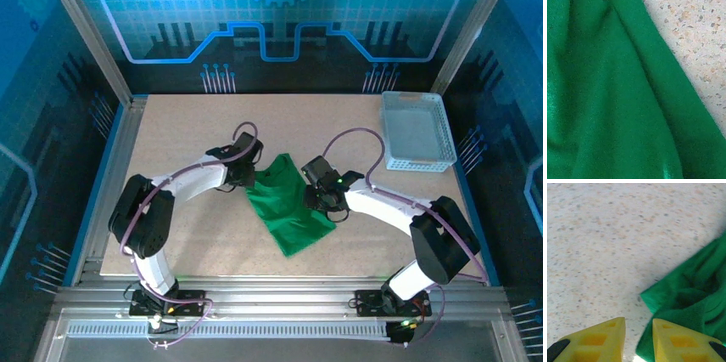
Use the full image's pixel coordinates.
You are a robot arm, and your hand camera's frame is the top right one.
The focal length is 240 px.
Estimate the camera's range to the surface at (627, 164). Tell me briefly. From the viewpoint of this photo, the surface at (627, 164) is 0.139 meters away.
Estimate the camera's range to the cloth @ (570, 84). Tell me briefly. From the viewpoint of this photo, the cloth @ (570, 84) is 0.156 meters away.
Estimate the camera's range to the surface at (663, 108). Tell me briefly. From the viewpoint of this photo, the surface at (663, 108) is 0.141 meters away.
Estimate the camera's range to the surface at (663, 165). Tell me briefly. From the viewpoint of this photo, the surface at (663, 165) is 0.133 meters away.
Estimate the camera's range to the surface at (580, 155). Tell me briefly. From the viewpoint of this photo, the surface at (580, 155) is 0.145 meters away.
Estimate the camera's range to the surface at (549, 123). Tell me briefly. From the viewpoint of this photo, the surface at (549, 123) is 0.155 meters away.
